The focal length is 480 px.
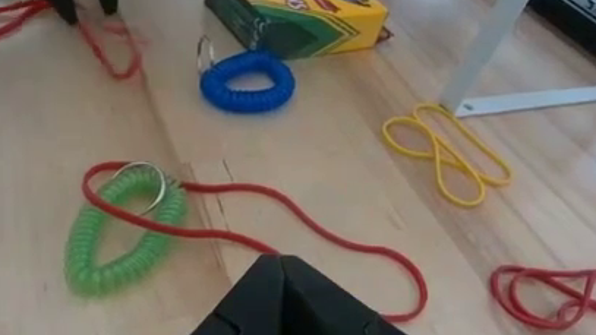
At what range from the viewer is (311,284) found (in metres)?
0.087

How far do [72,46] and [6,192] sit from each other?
10.8 centimetres

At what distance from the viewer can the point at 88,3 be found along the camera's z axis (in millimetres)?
283

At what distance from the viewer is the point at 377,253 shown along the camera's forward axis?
0.209m

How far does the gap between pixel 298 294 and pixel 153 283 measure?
10.1 centimetres

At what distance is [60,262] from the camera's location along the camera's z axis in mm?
161

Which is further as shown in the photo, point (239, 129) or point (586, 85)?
point (586, 85)

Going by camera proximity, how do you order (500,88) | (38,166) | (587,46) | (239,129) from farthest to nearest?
(587,46) > (500,88) > (239,129) > (38,166)

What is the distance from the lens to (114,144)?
209 millimetres

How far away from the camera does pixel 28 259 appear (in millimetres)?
158

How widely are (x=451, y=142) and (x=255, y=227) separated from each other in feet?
0.465

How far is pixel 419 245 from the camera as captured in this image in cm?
22.1

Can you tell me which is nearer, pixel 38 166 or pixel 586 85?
pixel 38 166

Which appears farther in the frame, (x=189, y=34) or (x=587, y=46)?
(x=587, y=46)

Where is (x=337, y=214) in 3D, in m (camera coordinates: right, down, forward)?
(0.017, 0.022, 0.219)

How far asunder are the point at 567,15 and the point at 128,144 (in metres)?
0.420

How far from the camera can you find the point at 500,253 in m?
0.232

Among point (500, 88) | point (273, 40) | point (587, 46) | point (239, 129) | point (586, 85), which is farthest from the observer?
point (587, 46)

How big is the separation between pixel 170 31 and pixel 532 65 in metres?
0.279

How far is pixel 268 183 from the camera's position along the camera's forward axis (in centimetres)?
22.0

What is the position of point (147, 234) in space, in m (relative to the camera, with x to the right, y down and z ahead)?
(-0.059, 0.026, 0.179)

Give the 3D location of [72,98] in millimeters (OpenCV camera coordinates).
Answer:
(-109, -34, 221)
